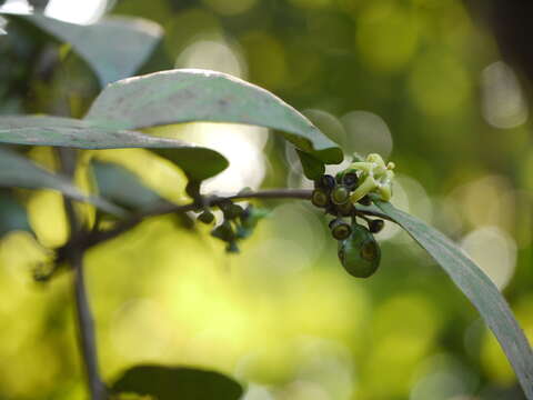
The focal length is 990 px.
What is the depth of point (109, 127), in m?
0.15
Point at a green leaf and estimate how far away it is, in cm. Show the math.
Location: (205, 107)
Opposite edges: (103, 91), (341, 151)
Size in the image = sqrt((341 - 103)^2 + (151 - 91)^2) = 245 px
Real size: about 3.6 cm
Depth = focal length * real size / size in the image = 990 * 3.6 / 245 = 14.5 cm
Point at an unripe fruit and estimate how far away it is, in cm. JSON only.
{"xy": [360, 252], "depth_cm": 16.8}
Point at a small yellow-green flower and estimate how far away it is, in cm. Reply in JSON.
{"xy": [373, 178], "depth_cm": 16.6}
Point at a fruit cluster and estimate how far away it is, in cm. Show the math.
Location: (345, 208)
Opposite edges: (354, 276), (358, 160)
Size in the image = sqrt((358 - 354)^2 + (276 - 160)^2) = 116 px
Real size: about 1.9 cm
Depth = focal length * real size / size in the image = 990 * 1.9 / 116 = 16.2 cm
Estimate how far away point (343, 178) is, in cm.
16.7
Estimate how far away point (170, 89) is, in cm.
14.6
